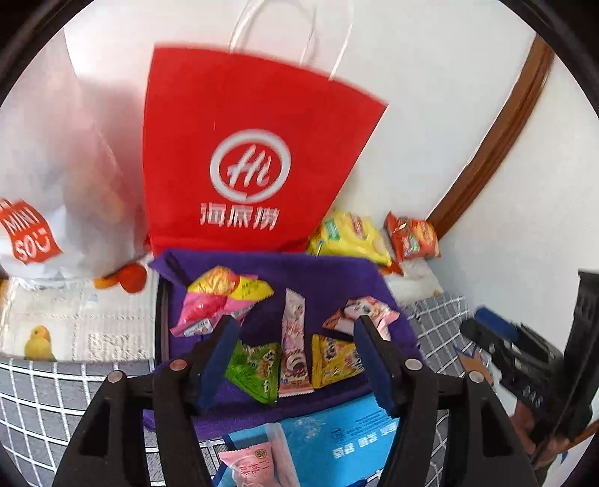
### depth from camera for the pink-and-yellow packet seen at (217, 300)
Around 21.0 centimeters.

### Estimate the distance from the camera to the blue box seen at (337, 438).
Around 15.9 centimeters.

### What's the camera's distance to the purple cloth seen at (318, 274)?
Around 35.4 centimeters.

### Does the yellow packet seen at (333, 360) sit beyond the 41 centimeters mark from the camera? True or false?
False.

